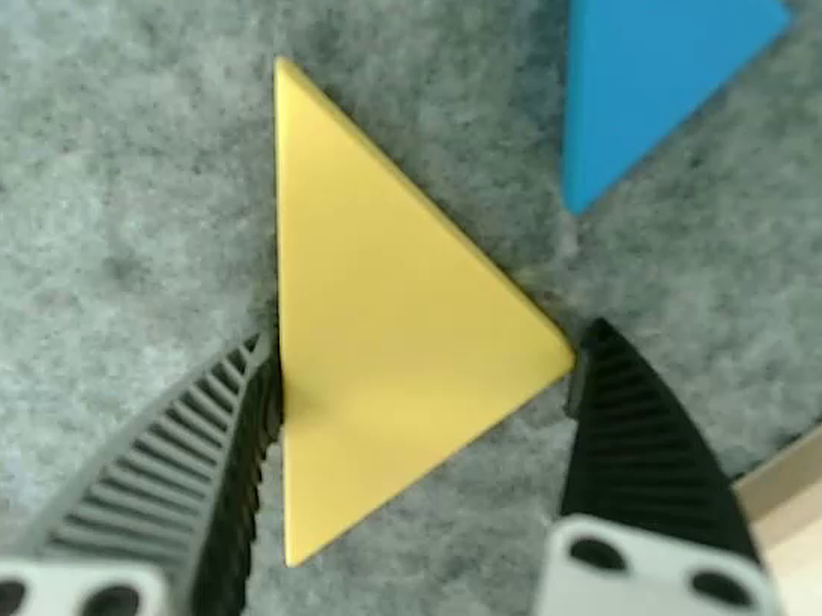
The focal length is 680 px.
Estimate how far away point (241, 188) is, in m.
0.10
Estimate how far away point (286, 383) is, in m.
0.12
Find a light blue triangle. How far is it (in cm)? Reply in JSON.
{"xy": [643, 30], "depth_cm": 8.5}
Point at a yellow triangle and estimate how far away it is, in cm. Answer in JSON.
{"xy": [373, 331], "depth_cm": 11.1}
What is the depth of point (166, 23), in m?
0.09
